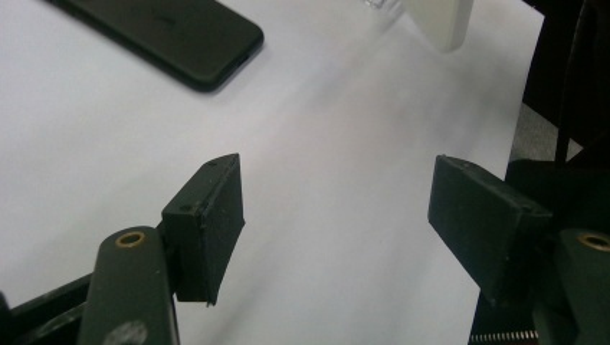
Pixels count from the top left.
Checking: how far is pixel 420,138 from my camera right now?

About 24.2 centimeters.

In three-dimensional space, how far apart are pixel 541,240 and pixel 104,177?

About 18.0 centimeters.

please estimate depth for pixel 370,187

About 20.5 centimeters.

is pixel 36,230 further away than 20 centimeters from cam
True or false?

False.

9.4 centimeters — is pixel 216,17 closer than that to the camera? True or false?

False.

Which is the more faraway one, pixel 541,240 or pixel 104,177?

Pixel 104,177.

